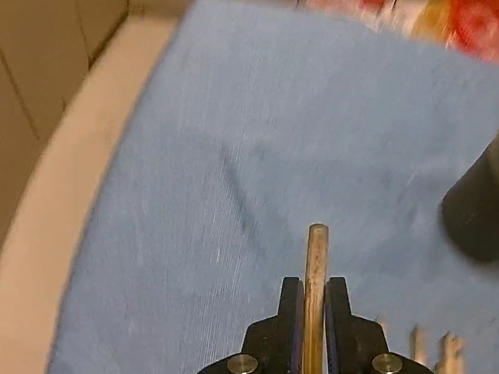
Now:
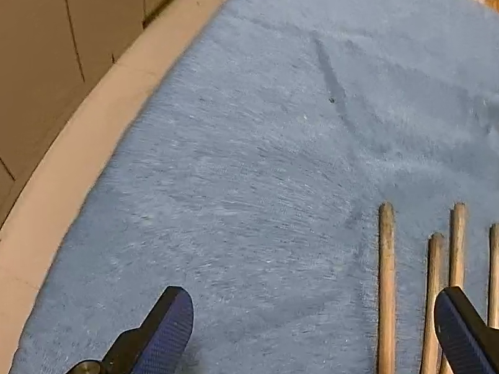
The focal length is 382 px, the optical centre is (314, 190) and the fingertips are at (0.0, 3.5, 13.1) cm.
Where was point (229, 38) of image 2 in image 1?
[137, 170]
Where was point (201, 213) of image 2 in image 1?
out of view
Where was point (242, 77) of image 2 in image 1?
[153, 218]
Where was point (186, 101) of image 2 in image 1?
[105, 259]
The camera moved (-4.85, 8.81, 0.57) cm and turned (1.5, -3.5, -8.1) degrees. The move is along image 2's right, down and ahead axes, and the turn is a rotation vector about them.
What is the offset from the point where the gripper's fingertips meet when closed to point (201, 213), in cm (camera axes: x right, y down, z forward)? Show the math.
Same point in image 1: out of view, so can't triangulate
Depth by eye ≈ 18.9 cm
Right of the camera ≈ -5.8 cm
Down from the camera ≈ 1.2 cm
Offset = (right, down, depth) - fingertips = (-5.8, 1.2, 18.9) - (0.0, 3.5, 13.1) = (-5.8, -2.3, 5.8) cm
Would the fingertips close on that exact spot? no
